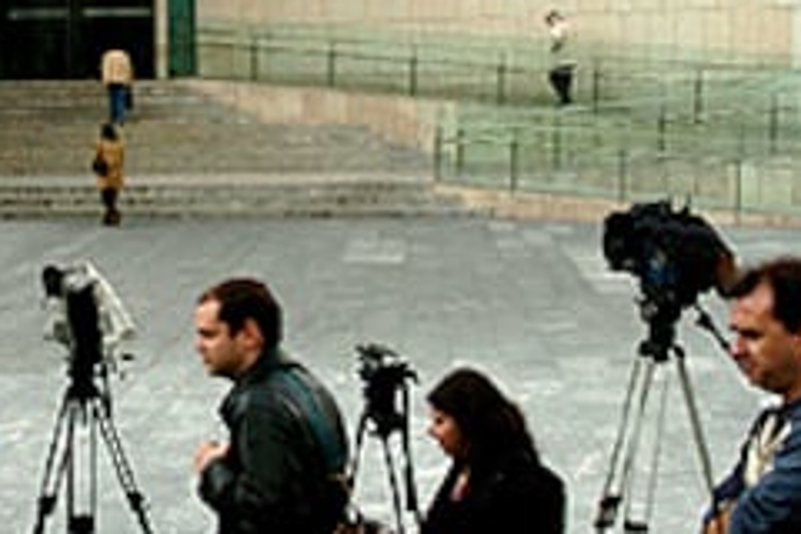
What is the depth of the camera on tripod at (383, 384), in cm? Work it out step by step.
Edge pixels: (379, 344), (384, 437)
Actual size ~ 32.3 cm
Size in pixels = sqrt((384 - 379)**2 + (437 - 344)**2) = 93 px
Focal length ~ 1510 px
Depth = focal length * actual size / size in pixels = 1510 * 32.3 / 93 = 524.4 cm
